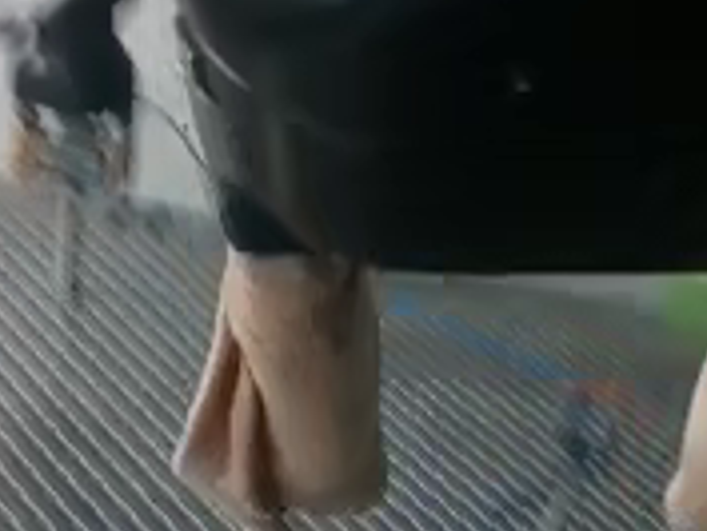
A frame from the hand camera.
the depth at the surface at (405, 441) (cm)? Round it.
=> about 80 centimetres
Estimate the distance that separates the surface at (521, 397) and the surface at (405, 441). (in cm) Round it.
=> about 11 centimetres
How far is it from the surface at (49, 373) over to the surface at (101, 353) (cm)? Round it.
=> about 4 centimetres
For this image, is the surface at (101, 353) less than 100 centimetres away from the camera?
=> yes
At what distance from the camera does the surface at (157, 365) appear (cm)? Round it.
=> about 83 centimetres
